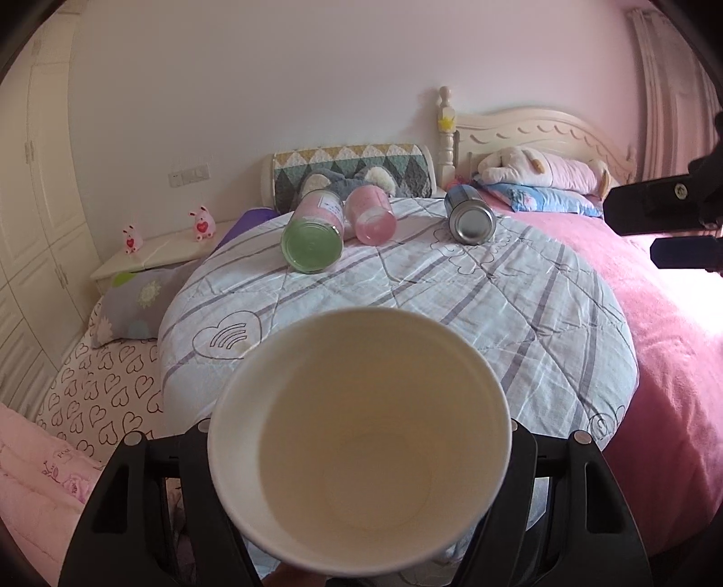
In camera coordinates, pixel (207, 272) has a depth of 12.4 in.
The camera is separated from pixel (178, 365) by 7.4 in.
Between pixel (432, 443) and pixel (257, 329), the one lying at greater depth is pixel (257, 329).
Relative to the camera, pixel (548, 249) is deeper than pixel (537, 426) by 7.8 in.
